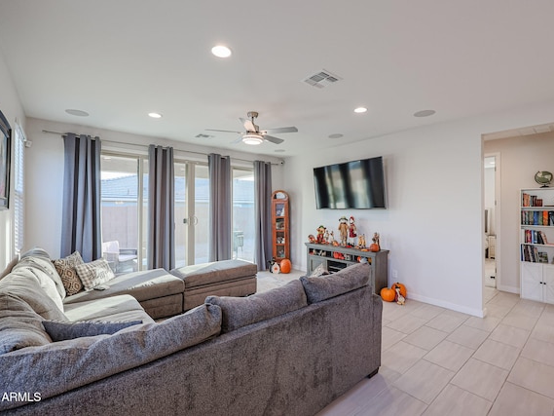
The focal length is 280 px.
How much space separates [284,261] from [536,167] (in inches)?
175

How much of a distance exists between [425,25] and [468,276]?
125 inches

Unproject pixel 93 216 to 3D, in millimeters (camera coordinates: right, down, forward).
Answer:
(-2612, 126, 4103)

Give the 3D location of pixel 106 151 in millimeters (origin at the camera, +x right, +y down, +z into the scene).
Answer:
(-2626, -871, 4428)

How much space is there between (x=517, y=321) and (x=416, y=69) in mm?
3198

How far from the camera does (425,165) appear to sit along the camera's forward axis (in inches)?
160

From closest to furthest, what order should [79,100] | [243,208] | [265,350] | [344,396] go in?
[265,350] → [344,396] → [79,100] → [243,208]

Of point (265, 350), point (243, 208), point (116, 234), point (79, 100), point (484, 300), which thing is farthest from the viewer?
point (243, 208)

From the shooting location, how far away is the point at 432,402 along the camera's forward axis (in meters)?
2.00

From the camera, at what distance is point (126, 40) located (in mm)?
2003

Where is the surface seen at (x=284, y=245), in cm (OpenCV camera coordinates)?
(18, 85, 633)

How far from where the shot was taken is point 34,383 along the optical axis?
965 mm

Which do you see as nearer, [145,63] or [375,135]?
[145,63]

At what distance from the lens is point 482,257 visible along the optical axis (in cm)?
353

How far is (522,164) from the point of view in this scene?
13.9ft

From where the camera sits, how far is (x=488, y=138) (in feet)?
13.4

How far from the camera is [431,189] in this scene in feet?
13.1

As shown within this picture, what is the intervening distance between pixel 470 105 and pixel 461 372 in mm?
2755

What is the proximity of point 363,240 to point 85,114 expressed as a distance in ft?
14.2

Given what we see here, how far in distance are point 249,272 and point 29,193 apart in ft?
10.2

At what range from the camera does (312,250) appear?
5355 mm

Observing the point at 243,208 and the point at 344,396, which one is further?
the point at 243,208

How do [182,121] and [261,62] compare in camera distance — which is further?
[182,121]
